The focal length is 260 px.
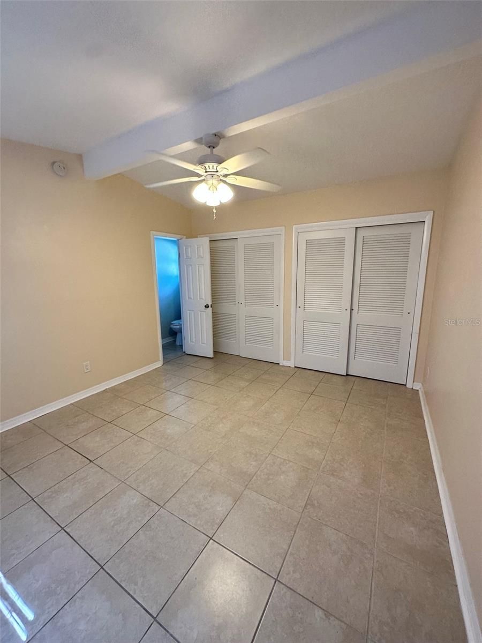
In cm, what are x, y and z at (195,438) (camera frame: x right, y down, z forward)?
(-40, 102, 223)

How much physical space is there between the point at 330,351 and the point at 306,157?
232 centimetres

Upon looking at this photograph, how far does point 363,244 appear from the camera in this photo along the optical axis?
3.07 metres

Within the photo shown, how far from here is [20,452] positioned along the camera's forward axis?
209 cm

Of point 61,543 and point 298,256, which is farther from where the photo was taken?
point 298,256

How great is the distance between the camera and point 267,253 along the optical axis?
3.69 metres

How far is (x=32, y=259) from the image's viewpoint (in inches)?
96.9

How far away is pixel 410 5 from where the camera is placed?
3.77ft

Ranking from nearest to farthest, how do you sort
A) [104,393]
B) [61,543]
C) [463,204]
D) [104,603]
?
[104,603] → [61,543] → [463,204] → [104,393]

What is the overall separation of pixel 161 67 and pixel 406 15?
1285 mm

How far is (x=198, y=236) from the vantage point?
426 cm

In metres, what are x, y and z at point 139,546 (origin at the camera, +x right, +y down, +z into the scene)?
(-0.54, 1.20, 1.36)

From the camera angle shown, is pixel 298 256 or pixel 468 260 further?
pixel 298 256

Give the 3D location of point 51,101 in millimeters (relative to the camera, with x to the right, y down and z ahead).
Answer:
(-1325, -1543, 1786)

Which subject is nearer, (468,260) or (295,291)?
(468,260)

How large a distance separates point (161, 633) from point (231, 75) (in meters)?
2.84

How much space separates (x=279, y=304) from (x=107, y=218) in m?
2.47

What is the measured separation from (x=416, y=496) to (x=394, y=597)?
67 cm

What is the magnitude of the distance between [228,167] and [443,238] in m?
2.25

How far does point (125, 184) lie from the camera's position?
319 centimetres

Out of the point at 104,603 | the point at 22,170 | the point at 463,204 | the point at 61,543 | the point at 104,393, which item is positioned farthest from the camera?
the point at 104,393

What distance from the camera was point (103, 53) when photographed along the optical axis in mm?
1409

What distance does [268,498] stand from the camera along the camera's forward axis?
1.64m
